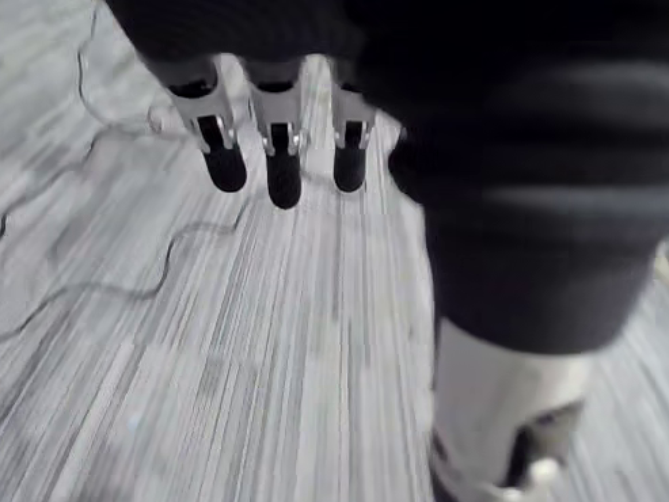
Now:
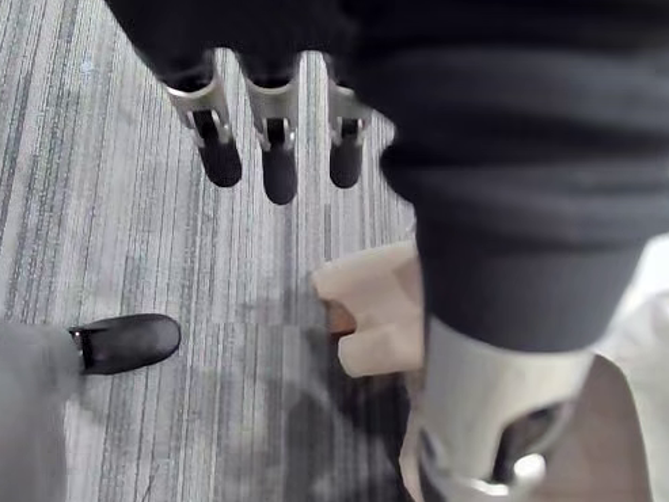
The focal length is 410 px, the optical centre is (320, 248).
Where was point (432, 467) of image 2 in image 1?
on the gripper
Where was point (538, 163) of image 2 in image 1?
on the gripper
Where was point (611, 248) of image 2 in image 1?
on the gripper
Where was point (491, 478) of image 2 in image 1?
on the gripper
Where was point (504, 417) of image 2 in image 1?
on the gripper
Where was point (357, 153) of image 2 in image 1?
on the gripper
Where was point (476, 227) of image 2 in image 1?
on the gripper
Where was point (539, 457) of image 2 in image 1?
on the gripper
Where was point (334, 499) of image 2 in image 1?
out of view
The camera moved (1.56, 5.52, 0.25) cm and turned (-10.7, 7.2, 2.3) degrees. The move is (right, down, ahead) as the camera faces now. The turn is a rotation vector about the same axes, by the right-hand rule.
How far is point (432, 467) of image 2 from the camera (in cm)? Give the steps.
Same point in image 1: it moves with the camera, so can't triangulate
Estimated depth ≈ 9.4 cm
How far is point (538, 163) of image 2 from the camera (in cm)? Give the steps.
Same point in image 1: it moves with the camera, so can't triangulate
Estimated depth ≈ 6.1 cm
